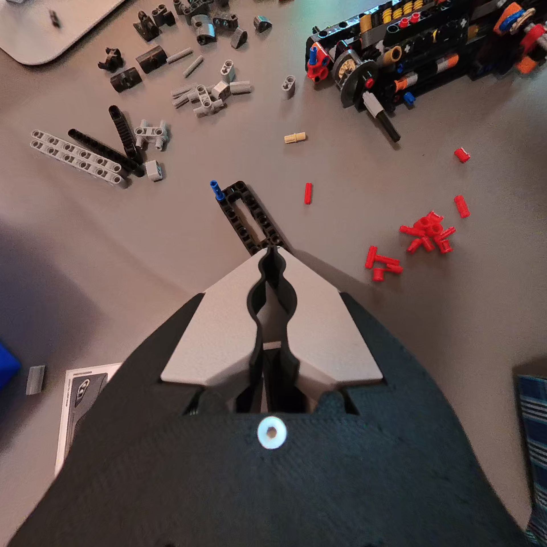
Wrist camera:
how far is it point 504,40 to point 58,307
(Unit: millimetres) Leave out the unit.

376

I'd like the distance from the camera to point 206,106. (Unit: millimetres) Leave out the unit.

186

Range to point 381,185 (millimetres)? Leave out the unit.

166

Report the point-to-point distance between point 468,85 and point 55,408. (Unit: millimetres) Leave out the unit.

373

